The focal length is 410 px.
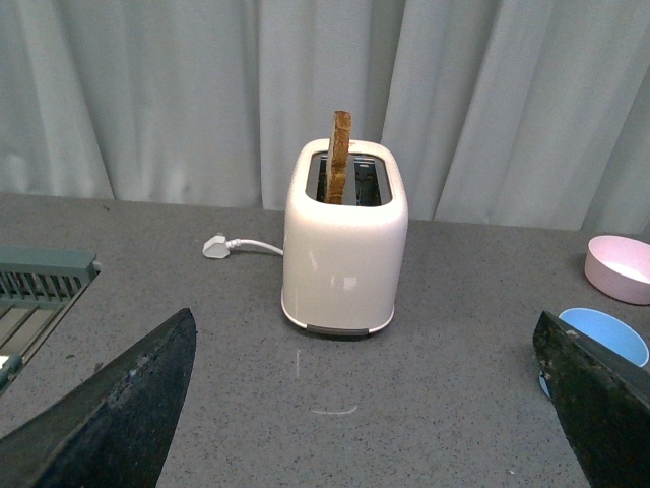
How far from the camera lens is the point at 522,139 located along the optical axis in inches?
24.89

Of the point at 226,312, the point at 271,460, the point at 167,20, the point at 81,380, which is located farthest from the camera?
the point at 167,20

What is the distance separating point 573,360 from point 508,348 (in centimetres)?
43.3

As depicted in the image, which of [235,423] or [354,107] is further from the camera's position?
[354,107]

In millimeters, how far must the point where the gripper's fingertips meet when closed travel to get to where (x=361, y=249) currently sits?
299

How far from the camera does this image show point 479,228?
707mm

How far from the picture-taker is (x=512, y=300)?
548 mm

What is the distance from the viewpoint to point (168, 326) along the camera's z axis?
8.8 centimetres

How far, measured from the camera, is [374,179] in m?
0.497

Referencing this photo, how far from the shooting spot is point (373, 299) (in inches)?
17.33

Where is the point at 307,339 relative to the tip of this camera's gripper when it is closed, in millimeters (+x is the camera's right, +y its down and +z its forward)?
(-30, 85, 369)

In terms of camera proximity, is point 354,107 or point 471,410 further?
point 354,107

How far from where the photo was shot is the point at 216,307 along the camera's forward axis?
1.658ft

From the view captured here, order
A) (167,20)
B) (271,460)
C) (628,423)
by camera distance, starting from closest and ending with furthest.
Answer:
(628,423) → (271,460) → (167,20)

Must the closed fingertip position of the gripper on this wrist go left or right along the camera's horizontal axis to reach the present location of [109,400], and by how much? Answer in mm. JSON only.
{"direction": "left", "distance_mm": 46}

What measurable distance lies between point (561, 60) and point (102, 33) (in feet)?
2.155

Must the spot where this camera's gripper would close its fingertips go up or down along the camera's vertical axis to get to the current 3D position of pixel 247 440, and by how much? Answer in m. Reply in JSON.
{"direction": "down", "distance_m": 0.154}

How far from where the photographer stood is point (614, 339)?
408 mm

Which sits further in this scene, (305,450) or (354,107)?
(354,107)

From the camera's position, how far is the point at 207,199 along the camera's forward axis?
2.386ft

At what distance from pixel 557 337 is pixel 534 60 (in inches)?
23.36

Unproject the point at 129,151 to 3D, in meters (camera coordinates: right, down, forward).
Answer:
(-0.333, -0.167, 0.688)

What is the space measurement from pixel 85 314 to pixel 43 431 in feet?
1.623

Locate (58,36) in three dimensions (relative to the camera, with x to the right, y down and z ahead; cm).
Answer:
(-37.9, -30.4, 57.1)

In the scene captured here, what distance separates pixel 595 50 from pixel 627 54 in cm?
4.4

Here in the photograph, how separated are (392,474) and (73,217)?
0.632 meters

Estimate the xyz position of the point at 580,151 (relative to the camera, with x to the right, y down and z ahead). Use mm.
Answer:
(402, -154, 632)
